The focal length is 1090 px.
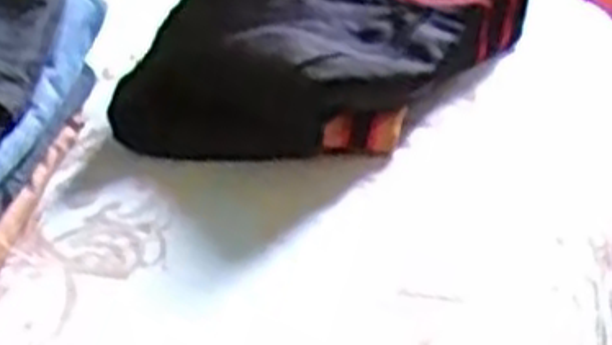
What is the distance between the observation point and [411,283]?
721mm

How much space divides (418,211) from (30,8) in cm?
33.1

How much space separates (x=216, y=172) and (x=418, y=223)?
0.552 feet

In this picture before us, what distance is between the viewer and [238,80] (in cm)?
82.8

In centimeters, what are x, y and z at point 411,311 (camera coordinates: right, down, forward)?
(6.9, 9.1, 70.9)

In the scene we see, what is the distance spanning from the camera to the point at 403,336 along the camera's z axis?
69.4 cm

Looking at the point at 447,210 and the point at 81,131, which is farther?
the point at 81,131

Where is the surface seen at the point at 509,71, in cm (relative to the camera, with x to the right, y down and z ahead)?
(17.4, -8.6, 93.3)

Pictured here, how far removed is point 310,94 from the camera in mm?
814

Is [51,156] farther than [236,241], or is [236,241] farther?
[51,156]

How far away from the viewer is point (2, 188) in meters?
0.76

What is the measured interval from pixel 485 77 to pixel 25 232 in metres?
0.39

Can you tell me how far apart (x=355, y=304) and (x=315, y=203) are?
111mm

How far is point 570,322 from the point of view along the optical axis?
0.74 meters

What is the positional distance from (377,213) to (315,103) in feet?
0.32

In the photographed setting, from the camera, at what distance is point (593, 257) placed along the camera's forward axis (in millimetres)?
809

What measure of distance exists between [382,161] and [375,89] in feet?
0.19

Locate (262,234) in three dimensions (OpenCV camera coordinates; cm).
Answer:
(-3.1, 4.4, 78.1)

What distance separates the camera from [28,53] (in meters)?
0.80

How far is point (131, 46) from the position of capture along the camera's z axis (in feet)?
3.29
